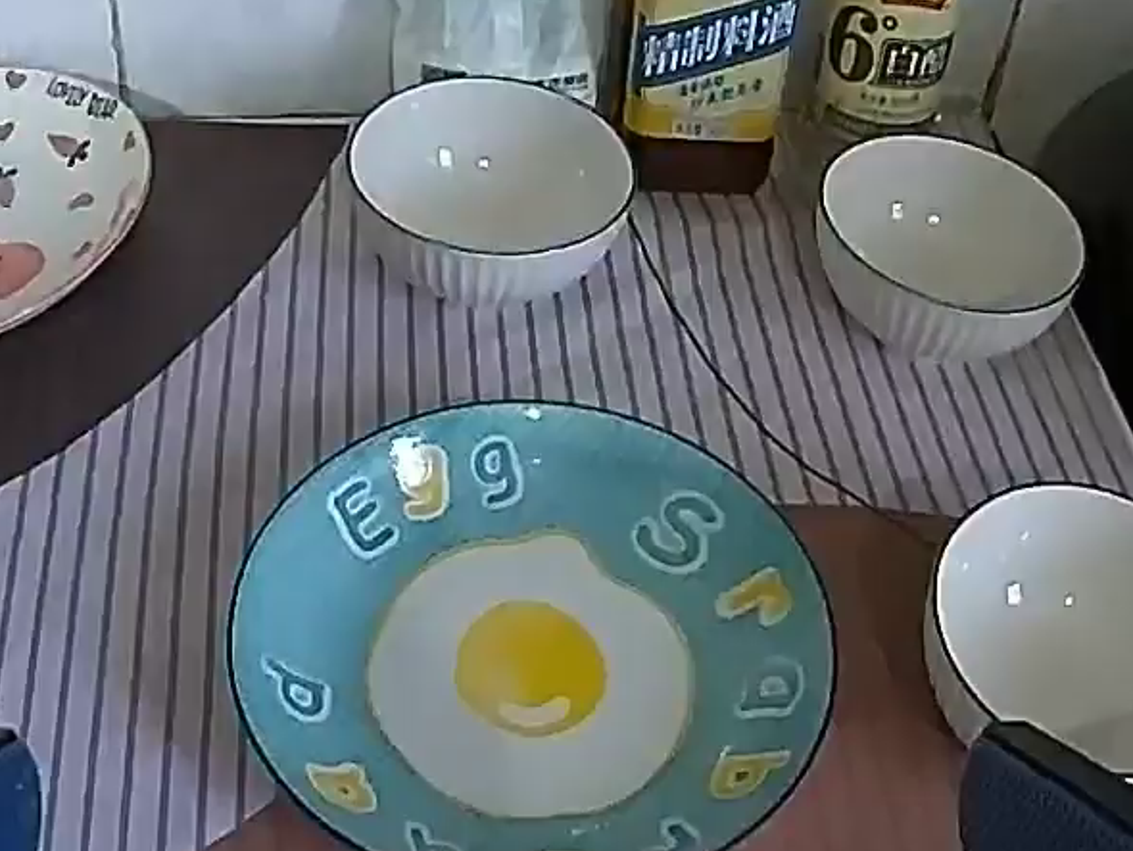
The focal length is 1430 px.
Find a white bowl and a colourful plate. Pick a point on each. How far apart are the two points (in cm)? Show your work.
White bowl: pixel (492, 191), depth ~ 61.6 cm
Colourful plate: pixel (534, 650), depth ~ 49.1 cm
Gap across the image ~ 18.1 cm
Depth gap = 61.6 - 49.1 = 12.5 cm
Straight-line distance = sqrt(gap across the image**2 + depth gap**2) = sqrt(18.1**2 + 12.5**2) = 22.0 cm
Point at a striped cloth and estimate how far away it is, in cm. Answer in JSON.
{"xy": [64, 607], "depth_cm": 49.3}
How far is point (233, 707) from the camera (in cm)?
47.1
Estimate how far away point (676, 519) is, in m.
0.516
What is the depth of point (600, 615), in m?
0.501
